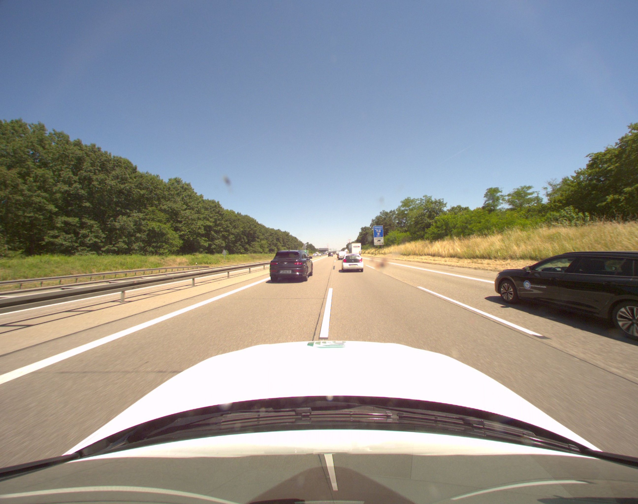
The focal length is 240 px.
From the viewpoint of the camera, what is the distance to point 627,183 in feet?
59.4

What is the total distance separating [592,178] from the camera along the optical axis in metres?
20.4

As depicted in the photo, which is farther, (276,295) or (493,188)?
(493,188)

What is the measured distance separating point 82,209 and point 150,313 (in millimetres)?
45622

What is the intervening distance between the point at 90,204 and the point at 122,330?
4620 centimetres

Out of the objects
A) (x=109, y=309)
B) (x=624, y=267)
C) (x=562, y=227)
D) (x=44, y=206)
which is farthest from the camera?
(x=44, y=206)

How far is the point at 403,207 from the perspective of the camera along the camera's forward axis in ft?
243

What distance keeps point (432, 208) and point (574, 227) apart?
37.3m

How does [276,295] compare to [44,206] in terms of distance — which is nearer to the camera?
[276,295]

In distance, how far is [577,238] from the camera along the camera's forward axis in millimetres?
14238

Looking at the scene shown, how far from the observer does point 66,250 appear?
115ft

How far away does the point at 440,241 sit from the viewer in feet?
108

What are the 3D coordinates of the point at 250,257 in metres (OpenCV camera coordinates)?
(-24.23, 2.20, 79.50)

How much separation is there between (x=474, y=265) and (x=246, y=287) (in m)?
18.1

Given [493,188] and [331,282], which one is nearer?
[331,282]

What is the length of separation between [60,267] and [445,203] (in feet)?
203

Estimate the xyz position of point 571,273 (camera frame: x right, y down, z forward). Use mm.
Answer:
(5209, 481, 5016)

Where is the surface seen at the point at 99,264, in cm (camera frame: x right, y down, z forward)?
(-2720, 168, 2903)

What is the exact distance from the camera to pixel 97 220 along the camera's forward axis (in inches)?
1772

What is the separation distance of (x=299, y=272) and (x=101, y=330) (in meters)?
6.72

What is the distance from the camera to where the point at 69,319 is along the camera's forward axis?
232 inches

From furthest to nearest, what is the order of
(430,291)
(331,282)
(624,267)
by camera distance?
1. (331,282)
2. (430,291)
3. (624,267)

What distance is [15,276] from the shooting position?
68.2 feet
